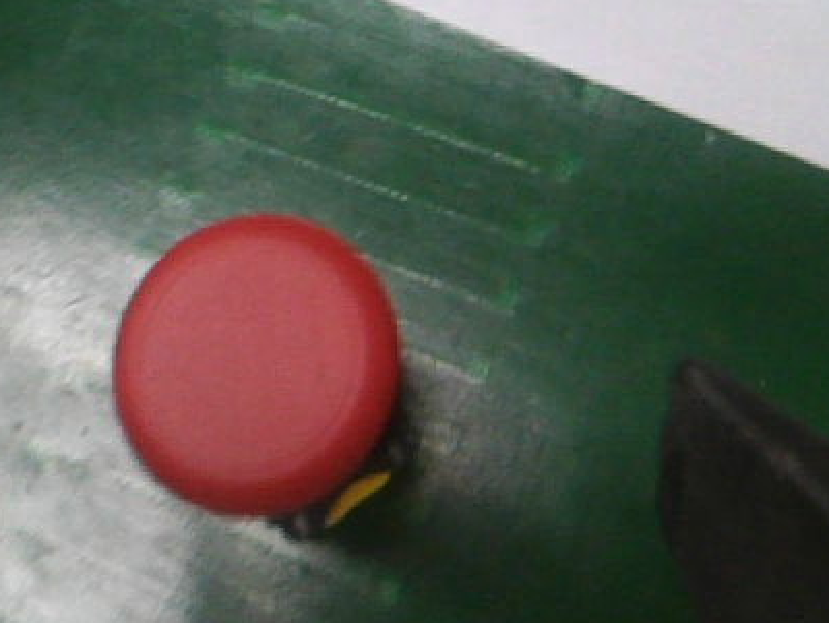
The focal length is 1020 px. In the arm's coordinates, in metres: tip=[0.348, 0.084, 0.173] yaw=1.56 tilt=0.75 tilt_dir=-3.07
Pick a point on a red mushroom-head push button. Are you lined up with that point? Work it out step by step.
Red mushroom-head push button: at (257, 361)
Where the gripper would land if it went straight down: (355, 469)
Offset right in the picture ≈ -0.013 m
Offset up in the picture ≈ 0.015 m
Picture right, in the arm's axes = (cos(yaw), sin(yaw)) = (cos(1.56), sin(1.56)) = (0.011, 1.000)
Picture up, in the arm's axes = (-sin(yaw), cos(yaw)) = (-1.000, 0.011)
Move = offset right × picture right + offset up × picture up = -0.013 × (0.011, 1.000) + 0.015 × (-1.000, 0.011) = (-0.015, -0.013) m
Goal = tip + move = (0.348, 0.084) + (-0.015, -0.013) = (0.333, 0.071) m
Length of the move = √((-0.015)² + (-0.013)²) = 0.01985 m
Lined up (within 0.02 m)? 0.01985 < 0.02, so yes
